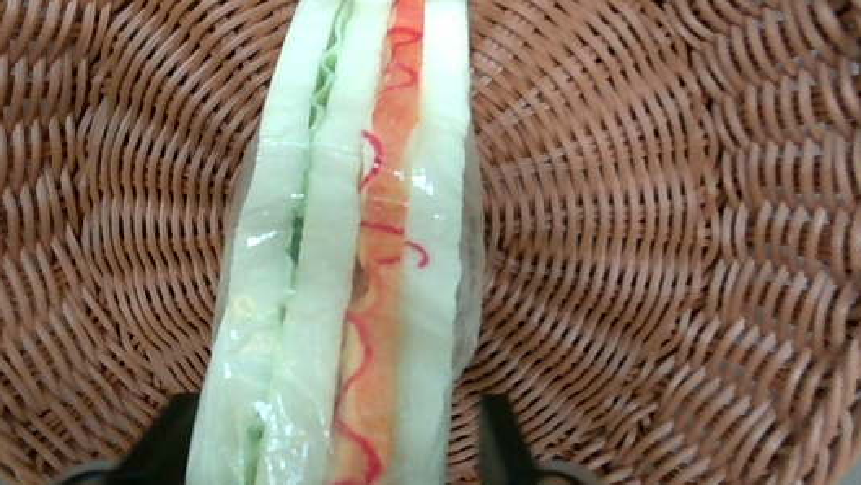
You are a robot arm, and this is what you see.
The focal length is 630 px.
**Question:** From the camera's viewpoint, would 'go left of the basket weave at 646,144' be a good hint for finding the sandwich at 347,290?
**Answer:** Yes.

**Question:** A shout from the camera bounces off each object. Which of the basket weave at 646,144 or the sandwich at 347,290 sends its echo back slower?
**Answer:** The basket weave.

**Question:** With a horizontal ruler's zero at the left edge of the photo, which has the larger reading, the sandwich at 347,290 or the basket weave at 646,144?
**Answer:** The basket weave.

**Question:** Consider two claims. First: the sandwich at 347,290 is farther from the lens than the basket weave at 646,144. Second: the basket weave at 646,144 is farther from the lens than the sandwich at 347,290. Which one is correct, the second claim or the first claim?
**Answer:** The second claim.

